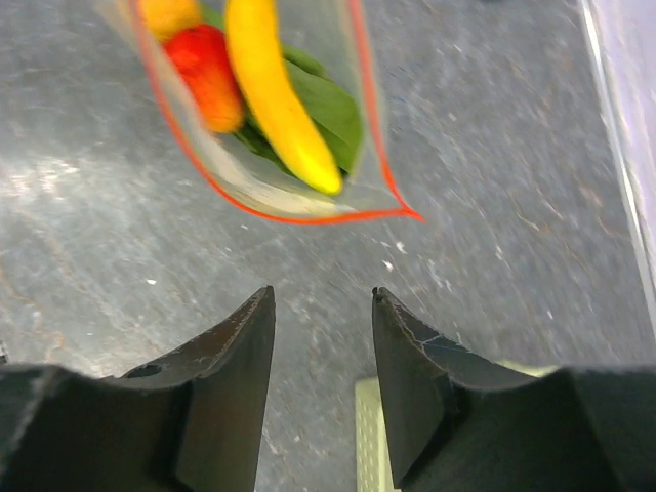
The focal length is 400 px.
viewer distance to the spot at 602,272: 0.513 metres
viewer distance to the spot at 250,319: 0.109 metres
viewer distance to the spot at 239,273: 0.381 metres
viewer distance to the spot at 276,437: 0.391 metres
